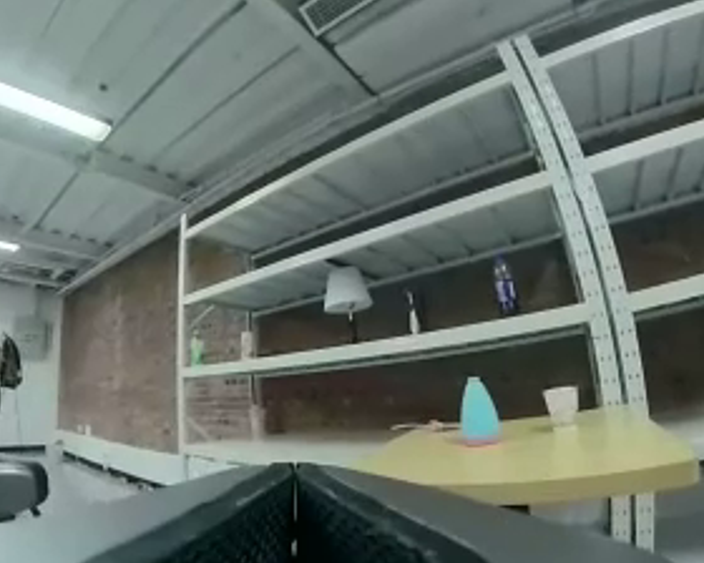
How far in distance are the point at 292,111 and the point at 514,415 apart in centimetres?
244.6

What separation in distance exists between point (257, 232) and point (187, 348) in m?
0.815

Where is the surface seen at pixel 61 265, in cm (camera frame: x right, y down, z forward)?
(-405.2, -23.2, 443.2)

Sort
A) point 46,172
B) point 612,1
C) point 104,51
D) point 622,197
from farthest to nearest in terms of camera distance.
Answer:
point 46,172
point 104,51
point 612,1
point 622,197

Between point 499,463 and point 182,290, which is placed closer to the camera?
point 499,463

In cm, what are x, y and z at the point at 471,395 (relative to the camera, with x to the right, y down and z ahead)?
(26.3, 24.7, 80.7)

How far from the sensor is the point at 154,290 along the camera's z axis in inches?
134.54

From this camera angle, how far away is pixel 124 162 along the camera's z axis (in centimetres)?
283.1

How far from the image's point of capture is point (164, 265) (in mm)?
3391

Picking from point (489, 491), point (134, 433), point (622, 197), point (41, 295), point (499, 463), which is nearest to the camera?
point (489, 491)

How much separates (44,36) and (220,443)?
2.561m

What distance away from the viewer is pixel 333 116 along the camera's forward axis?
2354 mm

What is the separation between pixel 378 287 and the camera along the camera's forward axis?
2129 millimetres

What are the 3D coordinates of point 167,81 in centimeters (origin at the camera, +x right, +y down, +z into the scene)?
(-119.9, -134.7, 217.3)

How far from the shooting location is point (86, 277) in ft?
14.287

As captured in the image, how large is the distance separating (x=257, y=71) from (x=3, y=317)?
5.205m

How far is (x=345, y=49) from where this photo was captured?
1842mm

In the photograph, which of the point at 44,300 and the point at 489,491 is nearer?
the point at 489,491

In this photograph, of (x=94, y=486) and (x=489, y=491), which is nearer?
(x=489, y=491)

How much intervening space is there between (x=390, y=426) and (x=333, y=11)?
213.1 cm

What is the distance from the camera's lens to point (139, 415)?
10.543 feet

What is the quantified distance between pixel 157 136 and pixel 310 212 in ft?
5.339

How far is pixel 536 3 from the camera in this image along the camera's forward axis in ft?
5.334
